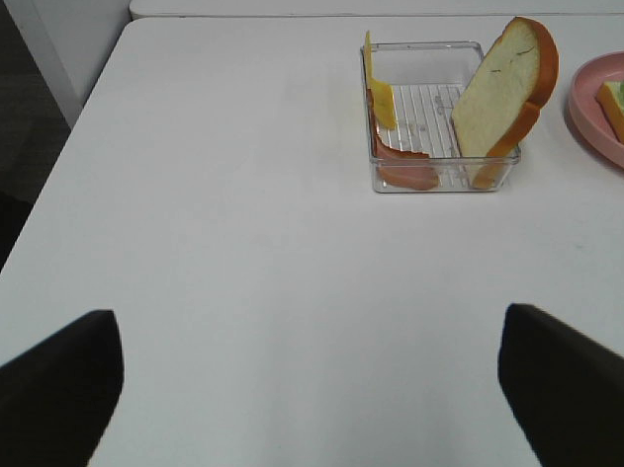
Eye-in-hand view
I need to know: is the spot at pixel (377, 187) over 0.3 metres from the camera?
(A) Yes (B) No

(A)

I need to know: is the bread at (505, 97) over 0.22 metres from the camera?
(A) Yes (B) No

(A)

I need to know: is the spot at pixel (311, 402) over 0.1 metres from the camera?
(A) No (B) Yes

(B)

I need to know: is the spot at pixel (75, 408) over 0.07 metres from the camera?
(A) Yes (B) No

(A)

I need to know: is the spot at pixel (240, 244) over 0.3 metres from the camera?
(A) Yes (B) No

(A)

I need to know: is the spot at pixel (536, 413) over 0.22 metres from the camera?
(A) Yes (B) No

(B)

